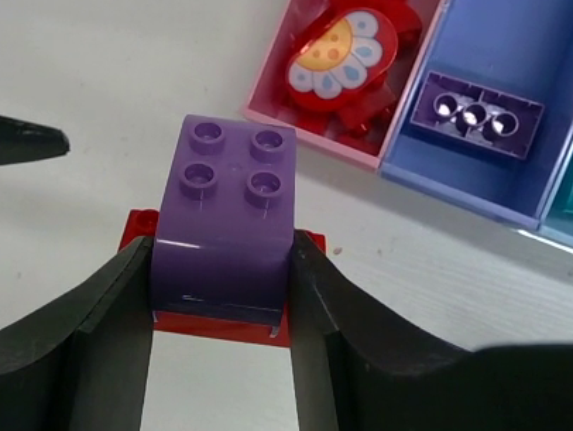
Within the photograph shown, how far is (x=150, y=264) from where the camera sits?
0.126 m

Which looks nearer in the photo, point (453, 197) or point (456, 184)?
point (453, 197)

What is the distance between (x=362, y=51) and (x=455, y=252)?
131 mm

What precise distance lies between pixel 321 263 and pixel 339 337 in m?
0.038

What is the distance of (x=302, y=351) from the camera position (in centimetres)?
10.3

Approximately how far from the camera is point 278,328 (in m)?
0.144

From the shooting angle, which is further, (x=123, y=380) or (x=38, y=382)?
(x=123, y=380)

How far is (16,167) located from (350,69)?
244mm

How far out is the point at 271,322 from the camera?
0.458 feet

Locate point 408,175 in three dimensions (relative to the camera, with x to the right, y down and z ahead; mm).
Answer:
(56, -19, 264)

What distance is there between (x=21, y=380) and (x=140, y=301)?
2.34 inches

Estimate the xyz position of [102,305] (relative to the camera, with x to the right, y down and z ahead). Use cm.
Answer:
(-3.1, 1.5, 9.3)

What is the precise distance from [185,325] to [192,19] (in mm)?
267

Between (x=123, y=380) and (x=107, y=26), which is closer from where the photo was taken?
(x=123, y=380)

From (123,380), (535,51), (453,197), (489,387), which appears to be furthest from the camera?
(535,51)

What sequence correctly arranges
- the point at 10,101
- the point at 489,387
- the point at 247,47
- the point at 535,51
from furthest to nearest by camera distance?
the point at 10,101, the point at 247,47, the point at 535,51, the point at 489,387

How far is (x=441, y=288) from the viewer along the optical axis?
0.336m

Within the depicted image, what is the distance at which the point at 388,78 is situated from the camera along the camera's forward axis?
30.6cm

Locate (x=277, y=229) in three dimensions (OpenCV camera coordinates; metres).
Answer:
(-0.002, 0.003, 0.130)

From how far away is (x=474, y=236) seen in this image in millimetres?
333

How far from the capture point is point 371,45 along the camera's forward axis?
0.278 metres

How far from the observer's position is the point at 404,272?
0.339 metres

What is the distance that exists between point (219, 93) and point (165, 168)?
0.060m
